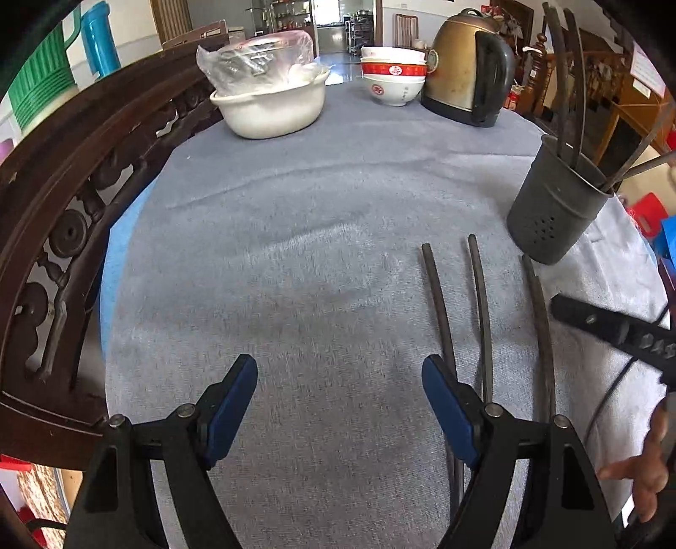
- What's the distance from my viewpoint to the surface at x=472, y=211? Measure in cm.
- I'd estimate 22.5 centimeters.
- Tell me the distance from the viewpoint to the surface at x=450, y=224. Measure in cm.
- The depth is 21.7 centimeters.
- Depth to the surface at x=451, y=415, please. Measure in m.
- 0.074 meters or so.
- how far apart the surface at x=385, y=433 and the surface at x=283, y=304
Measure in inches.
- They're about 4.4 inches apart.
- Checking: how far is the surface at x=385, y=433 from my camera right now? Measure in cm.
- Maybe 13.5 centimeters.
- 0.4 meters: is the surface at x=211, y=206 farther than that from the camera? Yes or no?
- no
